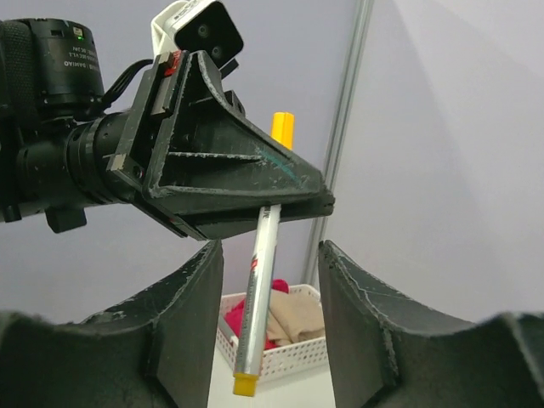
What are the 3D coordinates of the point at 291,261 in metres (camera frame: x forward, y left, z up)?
(1.050, -0.057, -0.164)

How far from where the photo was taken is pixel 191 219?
7.95 inches

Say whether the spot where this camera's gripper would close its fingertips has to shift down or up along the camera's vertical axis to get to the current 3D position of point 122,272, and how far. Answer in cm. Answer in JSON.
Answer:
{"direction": "down", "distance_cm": 12.5}

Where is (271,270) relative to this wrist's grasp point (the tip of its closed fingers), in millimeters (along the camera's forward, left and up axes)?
(4, 0, -11)

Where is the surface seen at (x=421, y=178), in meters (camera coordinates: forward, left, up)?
(0.816, -0.333, 0.058)

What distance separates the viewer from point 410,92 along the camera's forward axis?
2.751ft

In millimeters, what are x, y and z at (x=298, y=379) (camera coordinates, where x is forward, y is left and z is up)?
(740, -54, -356)

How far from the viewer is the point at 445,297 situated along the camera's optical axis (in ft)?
2.527

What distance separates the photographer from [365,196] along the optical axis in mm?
935

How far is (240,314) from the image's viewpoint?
814 millimetres

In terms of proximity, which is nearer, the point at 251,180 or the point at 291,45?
the point at 251,180

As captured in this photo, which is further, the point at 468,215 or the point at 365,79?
the point at 365,79

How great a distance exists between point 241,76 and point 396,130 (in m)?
0.382

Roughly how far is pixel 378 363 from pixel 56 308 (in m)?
0.800

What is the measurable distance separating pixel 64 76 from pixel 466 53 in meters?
0.771

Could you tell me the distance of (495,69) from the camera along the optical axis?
700 mm

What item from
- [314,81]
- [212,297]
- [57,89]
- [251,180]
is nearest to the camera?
[212,297]

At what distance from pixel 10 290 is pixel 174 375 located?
74.5cm

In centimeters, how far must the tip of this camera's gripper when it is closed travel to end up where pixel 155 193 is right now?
6.5

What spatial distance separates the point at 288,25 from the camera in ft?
2.760

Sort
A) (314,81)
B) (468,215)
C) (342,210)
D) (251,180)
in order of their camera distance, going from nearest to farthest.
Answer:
(251,180) → (468,215) → (314,81) → (342,210)

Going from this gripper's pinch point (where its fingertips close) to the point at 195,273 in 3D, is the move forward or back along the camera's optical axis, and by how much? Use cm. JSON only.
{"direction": "back", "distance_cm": 4.6}

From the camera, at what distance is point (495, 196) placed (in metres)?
0.695

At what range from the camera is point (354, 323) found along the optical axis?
0.254 feet

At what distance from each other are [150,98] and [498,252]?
2.334 feet

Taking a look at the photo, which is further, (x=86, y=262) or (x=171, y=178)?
(x=86, y=262)

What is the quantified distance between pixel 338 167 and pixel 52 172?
84.1 cm
